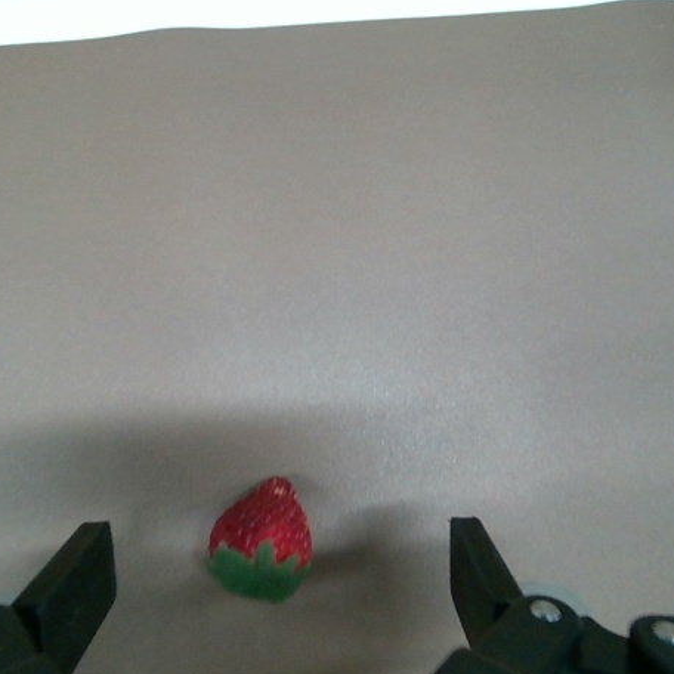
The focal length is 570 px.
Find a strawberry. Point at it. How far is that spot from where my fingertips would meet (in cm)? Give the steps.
Where the fingertips would meet: at (283, 537), depth ≈ 16.4 cm
Strawberry: at (260, 540), depth ≈ 16.7 cm
Forward = object depth − fingertip depth = 16.7 − 16.4 = 0.3 cm
Right of the fingertips ≈ -0.7 cm
Down from the fingertips ≈ 0.2 cm
Straight-line distance = √(forward² + right² + down²) = √(0.3² + (-0.7)² + 0.2²) = 0.8 cm
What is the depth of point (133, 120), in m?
0.208
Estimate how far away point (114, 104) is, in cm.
20.9
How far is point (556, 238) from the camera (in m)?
0.210
